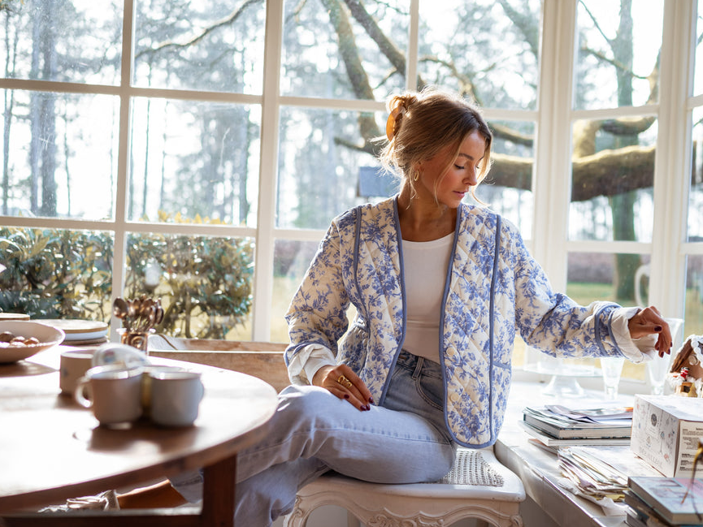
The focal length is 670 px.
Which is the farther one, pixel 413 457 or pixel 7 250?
pixel 7 250

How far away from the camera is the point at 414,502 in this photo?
159 centimetres

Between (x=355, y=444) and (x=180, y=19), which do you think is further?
(x=180, y=19)

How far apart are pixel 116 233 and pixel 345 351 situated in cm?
135

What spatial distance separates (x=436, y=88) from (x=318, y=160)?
59 cm

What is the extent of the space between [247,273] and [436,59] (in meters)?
1.21

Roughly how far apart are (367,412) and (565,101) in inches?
72.1

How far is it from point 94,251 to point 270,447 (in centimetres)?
173

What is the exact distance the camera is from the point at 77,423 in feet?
3.25

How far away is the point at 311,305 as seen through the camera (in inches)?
74.5

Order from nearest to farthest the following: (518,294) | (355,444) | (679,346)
1. (355,444)
2. (518,294)
3. (679,346)

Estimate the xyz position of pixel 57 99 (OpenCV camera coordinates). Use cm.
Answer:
(-122, -68, 279)

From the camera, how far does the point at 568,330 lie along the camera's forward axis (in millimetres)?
1777

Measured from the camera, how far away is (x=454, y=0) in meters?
2.83

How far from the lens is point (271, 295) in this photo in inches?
111

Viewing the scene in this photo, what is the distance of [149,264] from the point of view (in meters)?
2.80

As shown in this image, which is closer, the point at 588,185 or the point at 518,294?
the point at 518,294

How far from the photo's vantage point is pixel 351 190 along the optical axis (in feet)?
9.28

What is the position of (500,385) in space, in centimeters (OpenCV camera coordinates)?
(40, 32, 177)

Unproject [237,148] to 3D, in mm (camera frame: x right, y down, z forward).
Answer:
(-479, -486, 2814)

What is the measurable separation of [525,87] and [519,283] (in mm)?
1304

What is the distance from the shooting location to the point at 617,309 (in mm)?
1692

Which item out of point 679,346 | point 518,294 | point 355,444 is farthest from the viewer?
point 679,346
